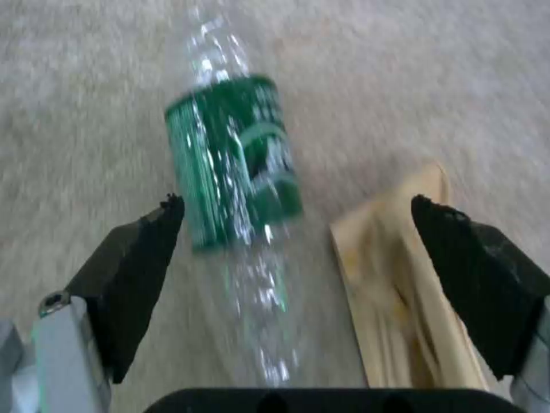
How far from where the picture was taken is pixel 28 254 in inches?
5.85

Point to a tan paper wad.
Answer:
(401, 287)

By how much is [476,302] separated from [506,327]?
1.0cm

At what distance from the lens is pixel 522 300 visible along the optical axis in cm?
7.3

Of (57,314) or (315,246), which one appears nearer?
(57,314)

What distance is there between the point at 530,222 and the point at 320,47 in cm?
19.3

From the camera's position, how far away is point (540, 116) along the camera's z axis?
0.23 meters

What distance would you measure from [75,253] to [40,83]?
0.256ft

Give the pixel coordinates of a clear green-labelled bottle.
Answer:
[238, 167]

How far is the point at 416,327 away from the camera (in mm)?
144

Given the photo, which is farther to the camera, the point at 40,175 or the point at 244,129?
the point at 40,175

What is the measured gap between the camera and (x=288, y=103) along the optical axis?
0.621 ft

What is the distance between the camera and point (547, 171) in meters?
0.23

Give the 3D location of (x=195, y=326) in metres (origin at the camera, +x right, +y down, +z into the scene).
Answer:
(-0.046, 0.051, 0.160)

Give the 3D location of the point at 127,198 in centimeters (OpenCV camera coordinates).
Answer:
(-8.6, -0.4, 16.2)

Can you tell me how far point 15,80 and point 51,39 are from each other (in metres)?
0.03

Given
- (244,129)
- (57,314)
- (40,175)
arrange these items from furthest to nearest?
1. (40,175)
2. (244,129)
3. (57,314)

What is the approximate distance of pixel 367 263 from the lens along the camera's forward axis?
0.515 ft

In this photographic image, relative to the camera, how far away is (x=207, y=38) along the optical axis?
0.13m
